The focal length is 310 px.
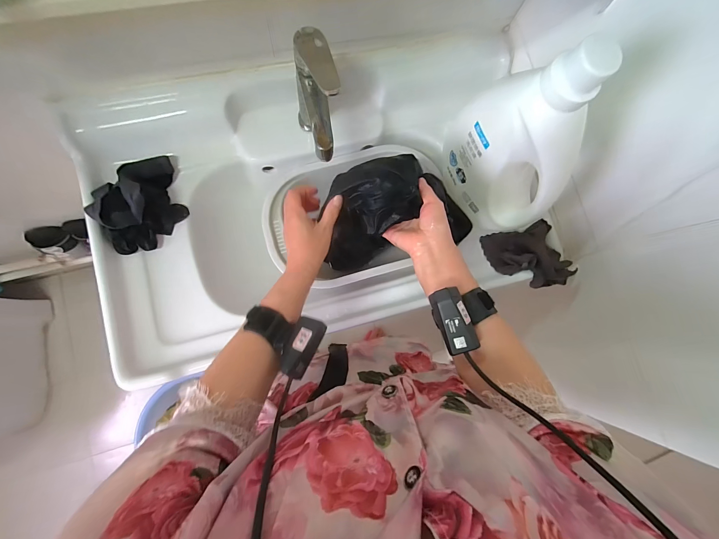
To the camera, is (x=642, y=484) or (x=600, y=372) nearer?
(x=642, y=484)

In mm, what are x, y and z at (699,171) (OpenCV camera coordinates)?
(440, -127, 396)

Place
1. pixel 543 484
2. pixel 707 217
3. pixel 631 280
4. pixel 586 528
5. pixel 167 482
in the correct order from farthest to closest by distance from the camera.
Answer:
pixel 631 280 > pixel 707 217 > pixel 167 482 > pixel 543 484 > pixel 586 528

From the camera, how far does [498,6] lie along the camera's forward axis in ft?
1.844

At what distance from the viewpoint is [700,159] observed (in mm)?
391

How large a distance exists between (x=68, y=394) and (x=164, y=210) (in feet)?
4.384

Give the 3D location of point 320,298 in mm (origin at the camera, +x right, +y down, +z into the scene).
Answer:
(-73, 53, 566)

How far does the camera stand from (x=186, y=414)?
29.1 cm

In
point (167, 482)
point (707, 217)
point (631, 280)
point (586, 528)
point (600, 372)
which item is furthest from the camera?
point (600, 372)

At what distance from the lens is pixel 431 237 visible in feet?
1.282

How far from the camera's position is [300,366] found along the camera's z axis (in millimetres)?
346

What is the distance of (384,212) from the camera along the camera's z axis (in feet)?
1.388

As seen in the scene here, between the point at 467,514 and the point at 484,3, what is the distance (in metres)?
0.761

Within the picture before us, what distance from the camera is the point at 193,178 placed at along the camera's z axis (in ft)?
1.868

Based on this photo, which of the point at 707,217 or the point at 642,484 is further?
the point at 707,217

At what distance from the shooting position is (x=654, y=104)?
416mm

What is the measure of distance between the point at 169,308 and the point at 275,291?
11.15 inches

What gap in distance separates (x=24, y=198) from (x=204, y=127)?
1123mm

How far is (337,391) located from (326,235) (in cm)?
20.2

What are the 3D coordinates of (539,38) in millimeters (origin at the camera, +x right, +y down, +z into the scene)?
(309, -398, 527)

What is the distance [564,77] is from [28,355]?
1.785 meters

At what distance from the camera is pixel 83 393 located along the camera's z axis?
1.342 metres

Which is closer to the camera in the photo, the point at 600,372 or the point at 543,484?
the point at 543,484
